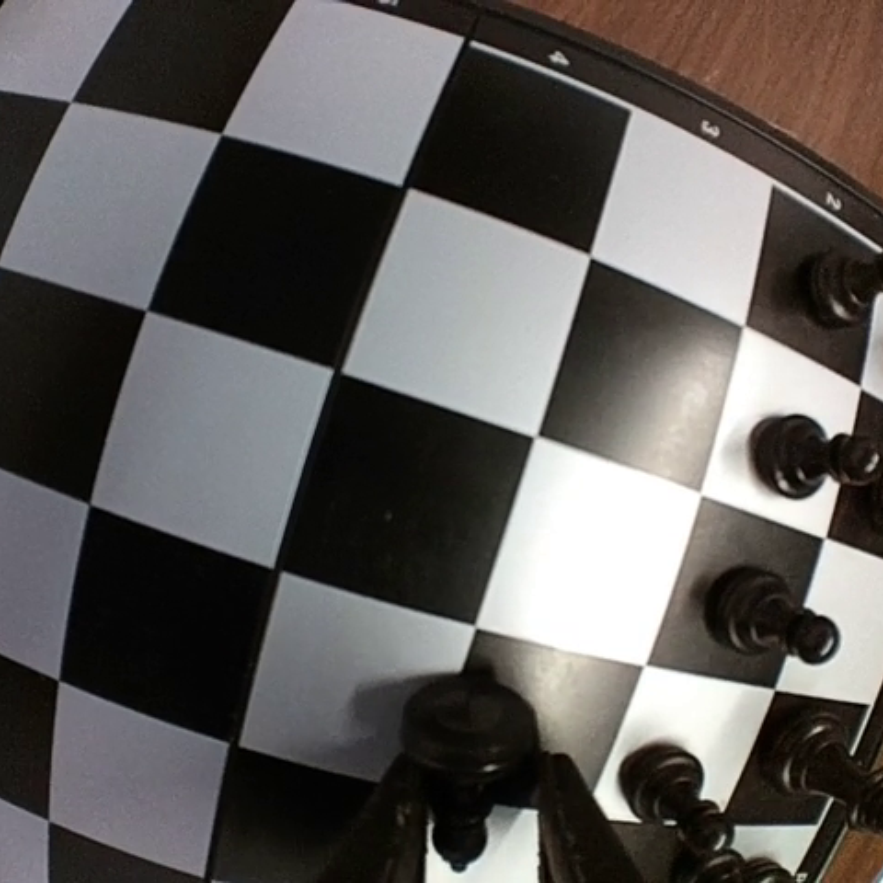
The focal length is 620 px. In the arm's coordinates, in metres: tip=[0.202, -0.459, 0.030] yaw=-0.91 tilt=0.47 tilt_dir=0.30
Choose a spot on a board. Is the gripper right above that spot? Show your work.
Board: at (337, 348)
Where the gripper would land: (485, 780)
Error right in the picture ≈ -0.022 m
Error up in the picture ≈ 0.069 m
Picture right, in the arm's axes = (cos(yaw), sin(yaw)) = (cos(-0.91), sin(-0.91)) = (0.614, -0.790)
Picture up, in the arm's axes = (-sin(yaw), cos(yaw)) = (0.790, 0.614)
Move = error right × picture right + error up × picture up = -0.022 × (0.614, -0.790) + 0.069 × (0.790, 0.614) = (0.041, 0.060) m
Target = tip + move = (0.202, -0.459) + (0.041, 0.060) = (0.243, -0.399) m
Length of the move = √(0.041² + 0.060²) = 0.073 m
Lined up (within 0.02 m)? 0.073 ≥ 0.02, so no
